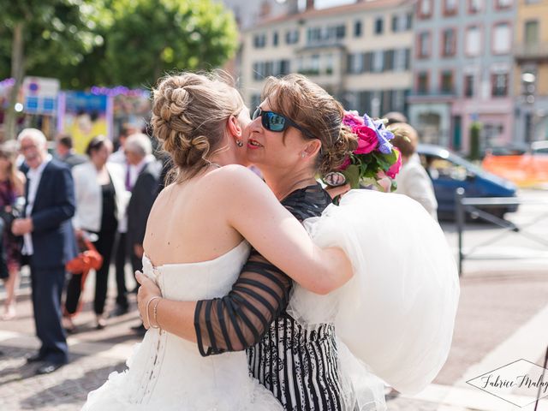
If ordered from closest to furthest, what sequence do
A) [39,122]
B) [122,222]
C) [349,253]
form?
[349,253] < [122,222] < [39,122]

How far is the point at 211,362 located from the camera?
206 centimetres

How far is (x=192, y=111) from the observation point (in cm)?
205

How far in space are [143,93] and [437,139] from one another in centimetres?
3597

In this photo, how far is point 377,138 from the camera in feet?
7.87

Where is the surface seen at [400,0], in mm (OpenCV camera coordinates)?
(10191, -16547, 55219)

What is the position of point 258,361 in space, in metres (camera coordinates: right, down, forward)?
(-0.05, 0.49, 2.15)

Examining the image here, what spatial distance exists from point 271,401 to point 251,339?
0.25 metres

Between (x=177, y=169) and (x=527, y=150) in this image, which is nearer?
(x=177, y=169)

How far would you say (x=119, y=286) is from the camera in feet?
25.3

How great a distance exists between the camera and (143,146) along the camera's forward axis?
7488 mm

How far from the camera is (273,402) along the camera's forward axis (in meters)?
2.07

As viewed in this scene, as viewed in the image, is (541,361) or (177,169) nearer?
(177,169)

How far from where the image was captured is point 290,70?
63344mm

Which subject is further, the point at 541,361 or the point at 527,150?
the point at 527,150

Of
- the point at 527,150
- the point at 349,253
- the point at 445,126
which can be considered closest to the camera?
the point at 349,253

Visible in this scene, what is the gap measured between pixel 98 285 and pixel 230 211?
17.9 feet

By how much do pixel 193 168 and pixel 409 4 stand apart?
55.7 metres

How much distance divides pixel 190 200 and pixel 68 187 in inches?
153

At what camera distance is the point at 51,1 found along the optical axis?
52.0ft

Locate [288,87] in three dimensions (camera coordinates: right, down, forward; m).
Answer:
(0.05, -0.37, 2.13)

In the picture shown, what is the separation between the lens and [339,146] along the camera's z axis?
226cm

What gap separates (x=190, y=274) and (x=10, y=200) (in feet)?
21.0
